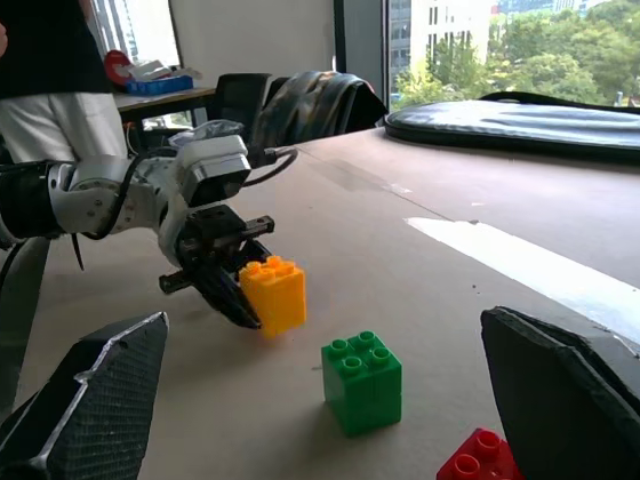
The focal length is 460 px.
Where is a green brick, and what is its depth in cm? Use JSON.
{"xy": [360, 370], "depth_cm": 22.1}
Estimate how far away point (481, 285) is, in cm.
33.4
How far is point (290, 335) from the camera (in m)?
0.308
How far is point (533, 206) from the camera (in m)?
0.442
